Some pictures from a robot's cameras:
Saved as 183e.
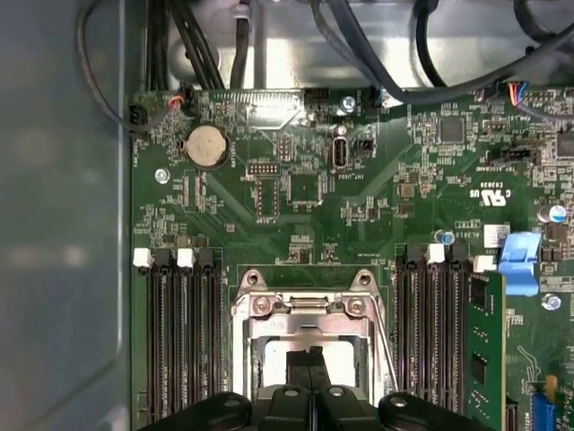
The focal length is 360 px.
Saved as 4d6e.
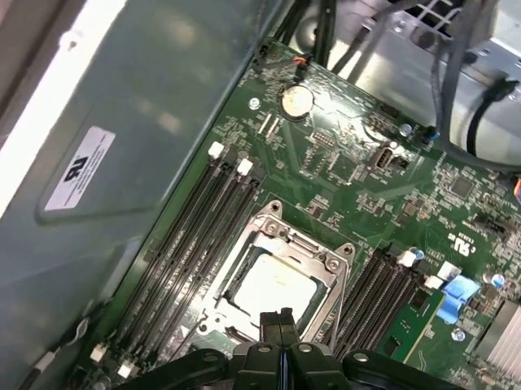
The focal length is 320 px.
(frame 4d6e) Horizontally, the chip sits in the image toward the right.
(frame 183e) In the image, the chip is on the right.
